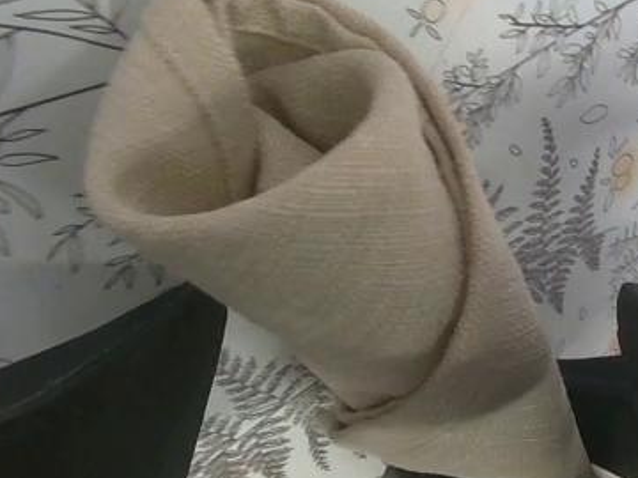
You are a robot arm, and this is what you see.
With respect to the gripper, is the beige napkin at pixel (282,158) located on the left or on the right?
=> Left
